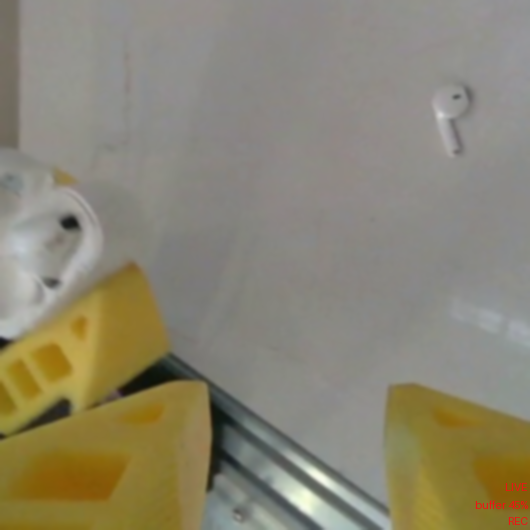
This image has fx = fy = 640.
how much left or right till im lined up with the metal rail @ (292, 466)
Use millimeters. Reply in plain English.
I'd say 1 millimeter left.
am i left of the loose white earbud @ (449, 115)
Yes.
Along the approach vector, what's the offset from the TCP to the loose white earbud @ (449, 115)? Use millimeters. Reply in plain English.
Estimated 208 millimeters.
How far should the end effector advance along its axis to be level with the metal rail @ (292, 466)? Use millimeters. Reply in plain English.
Roughly 214 millimeters.
